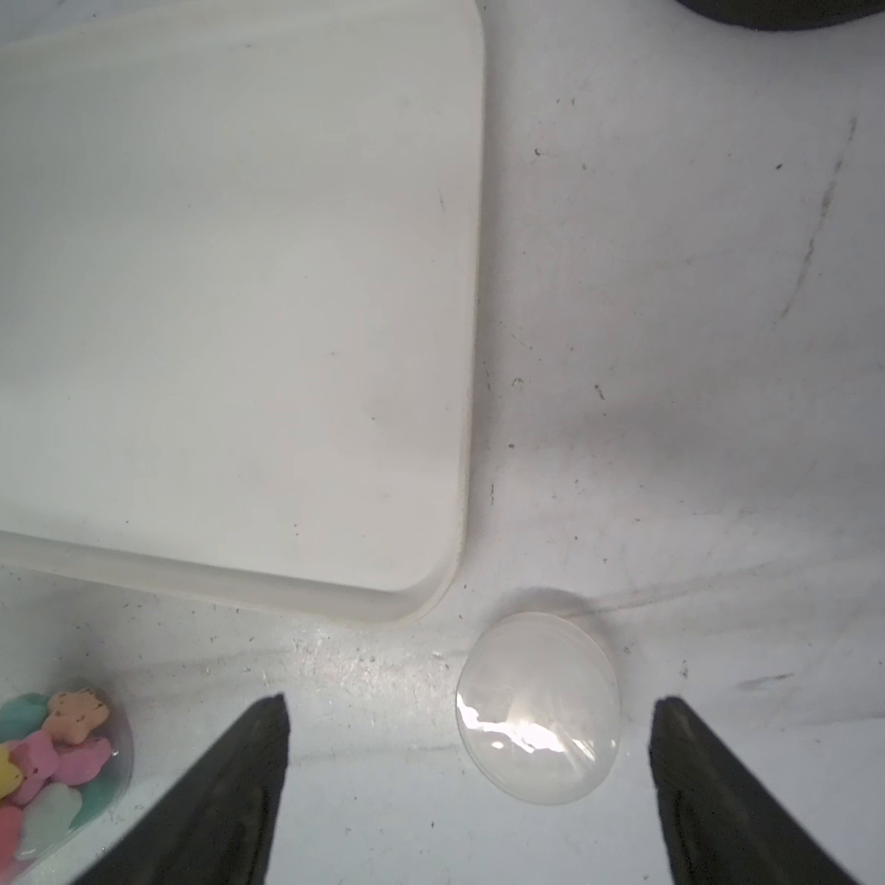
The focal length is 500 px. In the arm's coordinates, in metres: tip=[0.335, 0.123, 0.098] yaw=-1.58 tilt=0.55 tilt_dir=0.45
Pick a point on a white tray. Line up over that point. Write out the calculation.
White tray: pixel (185, 192)
Spot straight below the gripper: (532, 603)
Error right in the image ≈ -0.146 m
Error up in the image ≈ 0.152 m
Image right, in the arm's axes = (cos(yaw), sin(yaw)) = (cos(-1.58), sin(-1.58)) = (-0.009, -1.000)
Image up, in the arm's axes = (-sin(yaw), cos(yaw)) = (1.000, -0.009)
Move = error right · image right + error up · image up = -0.146 · (-0.009, -1.000) + 0.152 · (1.000, -0.009) = (0.153, 0.145) m
Goal = tip + move = (0.335, 0.123) + (0.153, 0.145) = (0.488, 0.268) m
Length of the move = √(0.153² + 0.145²) = 0.211 m
Lined up before moving (within 0.02 m)? 0.211 ≥ 0.02, so no
